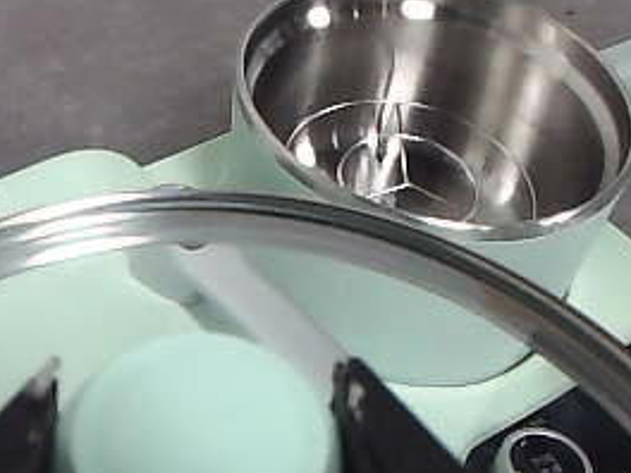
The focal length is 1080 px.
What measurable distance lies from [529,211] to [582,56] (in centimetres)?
6.8

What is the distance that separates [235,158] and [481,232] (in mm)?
107

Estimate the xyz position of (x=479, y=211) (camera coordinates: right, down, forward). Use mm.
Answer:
(70, -11, 478)

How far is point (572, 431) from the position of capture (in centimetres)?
42.2

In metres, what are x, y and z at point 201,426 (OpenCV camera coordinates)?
(-0.011, 0.019, 0.108)

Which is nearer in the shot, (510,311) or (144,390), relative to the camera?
(144,390)

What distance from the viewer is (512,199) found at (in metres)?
0.477

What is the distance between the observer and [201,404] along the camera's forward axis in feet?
0.360

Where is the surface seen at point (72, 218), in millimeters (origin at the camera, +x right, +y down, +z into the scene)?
(-40, -3, 178)

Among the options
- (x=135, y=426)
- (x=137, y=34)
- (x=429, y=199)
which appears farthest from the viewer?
(x=137, y=34)

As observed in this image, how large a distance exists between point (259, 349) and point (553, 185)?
0.361 metres

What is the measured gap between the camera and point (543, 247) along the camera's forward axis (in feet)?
1.303

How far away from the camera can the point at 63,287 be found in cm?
41.0

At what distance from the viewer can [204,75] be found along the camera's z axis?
0.640 meters

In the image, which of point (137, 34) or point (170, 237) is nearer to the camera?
point (170, 237)

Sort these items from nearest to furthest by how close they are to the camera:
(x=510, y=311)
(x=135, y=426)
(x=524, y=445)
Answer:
(x=135, y=426)
(x=510, y=311)
(x=524, y=445)

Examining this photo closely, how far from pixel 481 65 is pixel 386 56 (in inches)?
1.63

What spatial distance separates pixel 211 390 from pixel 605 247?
16.66 inches

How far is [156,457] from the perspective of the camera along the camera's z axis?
10.4 centimetres

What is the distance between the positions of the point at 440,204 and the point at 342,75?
7.1cm

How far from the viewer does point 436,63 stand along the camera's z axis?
48.8 cm

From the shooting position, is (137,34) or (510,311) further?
(137,34)

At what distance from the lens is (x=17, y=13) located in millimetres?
657
